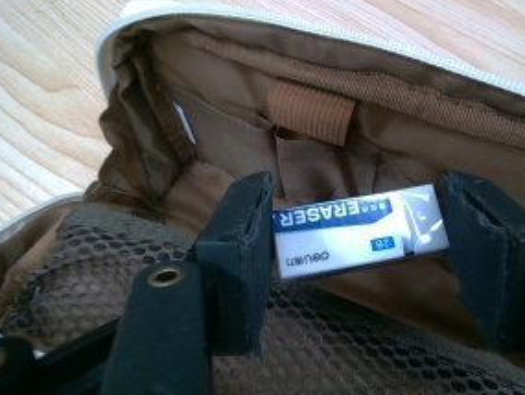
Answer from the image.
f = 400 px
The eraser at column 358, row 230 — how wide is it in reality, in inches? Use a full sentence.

The real-world width of the eraser at column 358, row 230 is close to 0.6 in.

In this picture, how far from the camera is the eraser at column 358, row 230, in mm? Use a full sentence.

The eraser at column 358, row 230 has a depth from the camera of 87 mm.

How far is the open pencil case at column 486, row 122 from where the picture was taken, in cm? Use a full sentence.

In camera coordinates, the open pencil case at column 486, row 122 has a depth of 10.0 cm.

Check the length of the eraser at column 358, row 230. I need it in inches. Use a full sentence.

The estimate for the length of the eraser at column 358, row 230 is 1.5 in.

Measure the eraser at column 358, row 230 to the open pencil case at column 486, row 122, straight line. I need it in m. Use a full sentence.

The estimated distance from the open pencil case at column 486, row 122 to the eraser at column 358, row 230 is 0.043 m.

